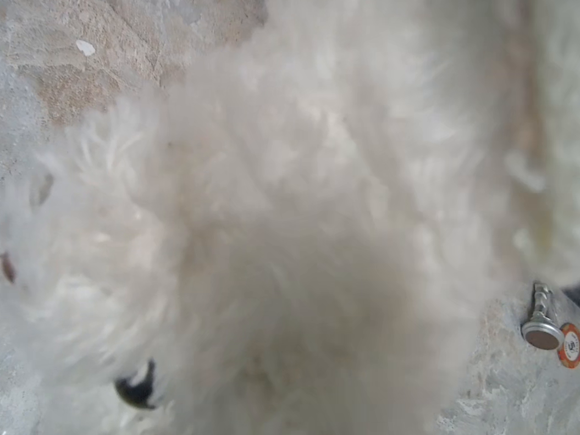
Of the spot at pixel (246, 15) and the spot at pixel (519, 358), which one is farther from the camera?
The spot at pixel (519, 358).
Quick check: how far is the spot at pixel (18, 1) from the spot at pixel (97, 80)?
4.9 cm.
Depth-wise, the spot at pixel (18, 1) or the spot at pixel (540, 361): which comes first?
The spot at pixel (18, 1).
I want to know how far the spot at pixel (547, 354) is from the camera.
37.8 cm.
How far into the scene is the spot at pixel (46, 117), counting from the camera?
18.0 cm.
